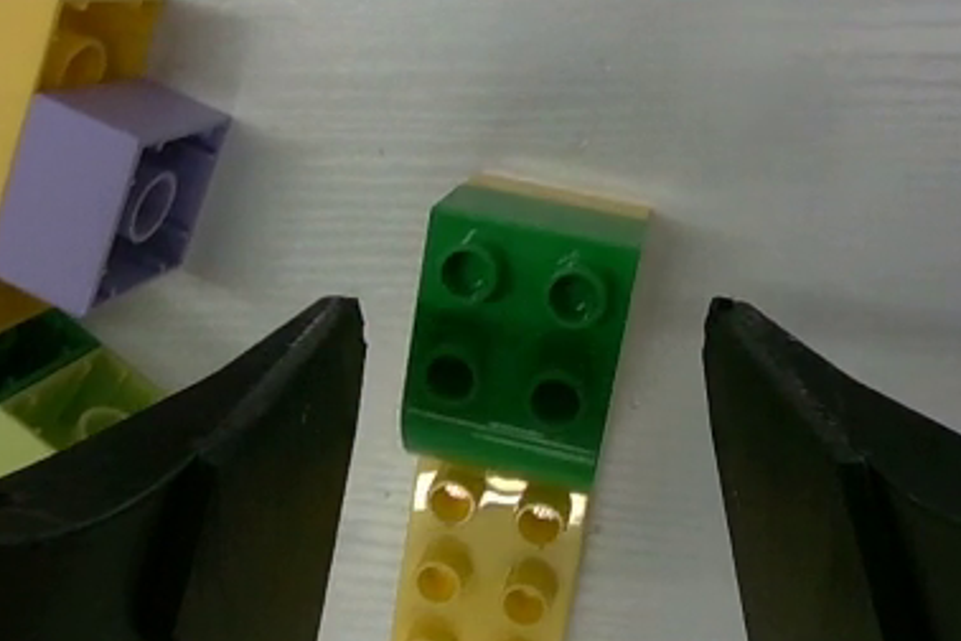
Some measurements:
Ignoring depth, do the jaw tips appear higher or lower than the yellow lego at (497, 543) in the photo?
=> higher
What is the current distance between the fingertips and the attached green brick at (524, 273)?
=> 8 millimetres
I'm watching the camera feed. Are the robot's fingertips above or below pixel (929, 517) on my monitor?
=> above
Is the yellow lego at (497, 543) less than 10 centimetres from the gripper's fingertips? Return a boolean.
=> true
